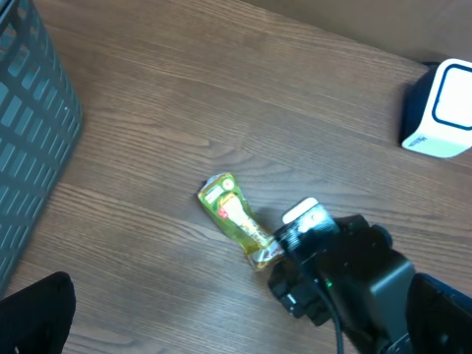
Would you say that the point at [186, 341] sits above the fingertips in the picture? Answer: no
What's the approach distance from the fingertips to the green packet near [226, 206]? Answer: ~0.275 m
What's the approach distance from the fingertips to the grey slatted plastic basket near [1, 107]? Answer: ~0.178 m
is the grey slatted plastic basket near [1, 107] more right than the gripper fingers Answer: no
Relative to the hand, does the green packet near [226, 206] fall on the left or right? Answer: left
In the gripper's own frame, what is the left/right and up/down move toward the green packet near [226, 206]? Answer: left: 0.011 m / down: 0.136 m
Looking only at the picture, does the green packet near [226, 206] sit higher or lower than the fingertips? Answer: higher
